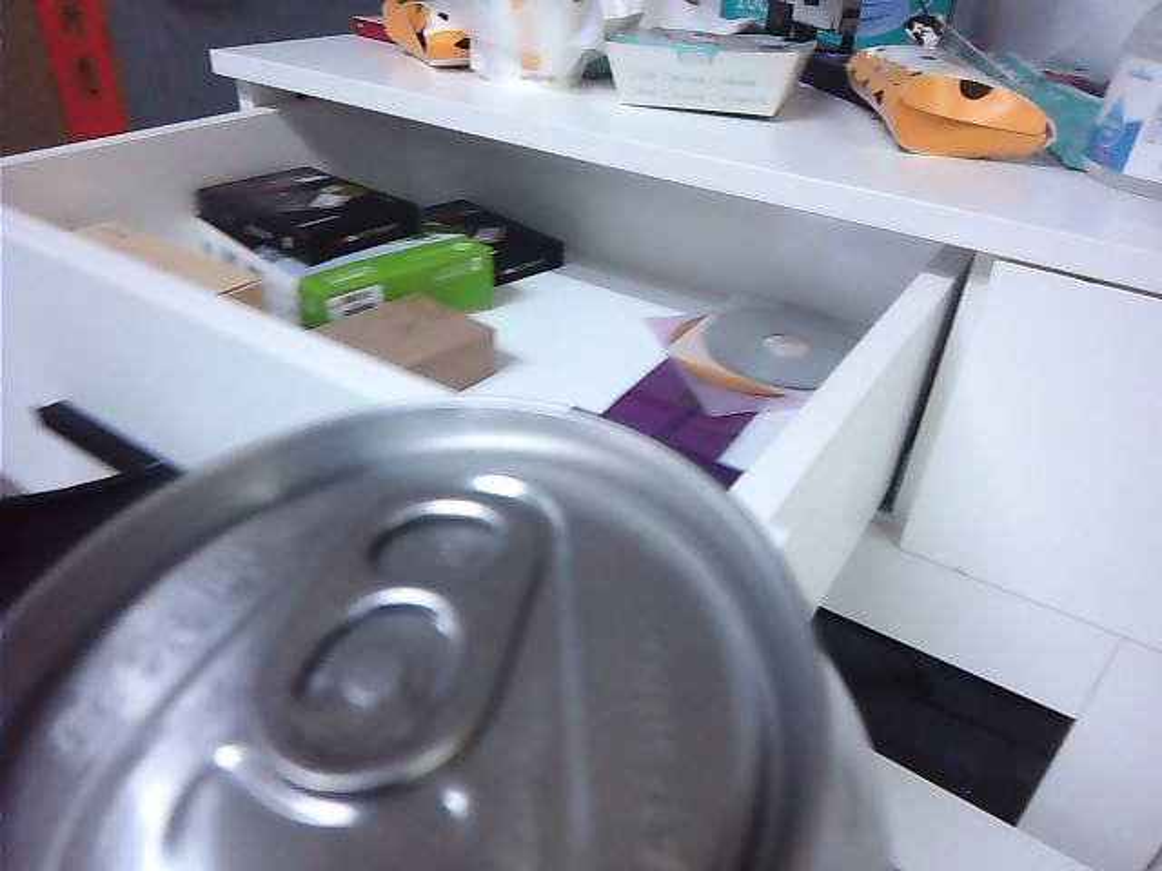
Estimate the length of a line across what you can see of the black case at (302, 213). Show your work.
Real size ≈ 14.7 cm
Edge pixels: (207, 187), (392, 239)
Size in pixels = √((392 - 207)² + (239 - 187)²) = 192 px
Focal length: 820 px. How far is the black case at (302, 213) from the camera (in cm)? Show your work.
Distance = focal length · real size / size in pixels = 820 · 14.7 / 192 = 62.8 cm
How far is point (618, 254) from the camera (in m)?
0.66
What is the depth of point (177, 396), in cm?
35.4
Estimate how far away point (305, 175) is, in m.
0.65
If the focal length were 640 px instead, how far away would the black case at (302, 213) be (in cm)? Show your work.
Distance = focal length · real size / size in pixels = 640 · 14.7 / 192 = 49.0 cm
